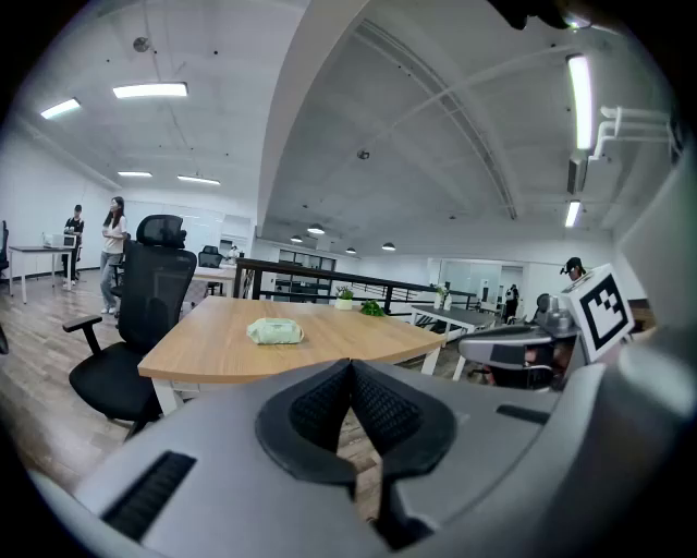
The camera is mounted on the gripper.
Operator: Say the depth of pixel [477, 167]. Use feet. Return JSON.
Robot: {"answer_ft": 7.9}
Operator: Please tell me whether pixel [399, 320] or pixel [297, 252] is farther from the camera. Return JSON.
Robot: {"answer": "pixel [297, 252]"}
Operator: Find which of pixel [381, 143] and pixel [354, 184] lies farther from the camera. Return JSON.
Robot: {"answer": "pixel [354, 184]"}
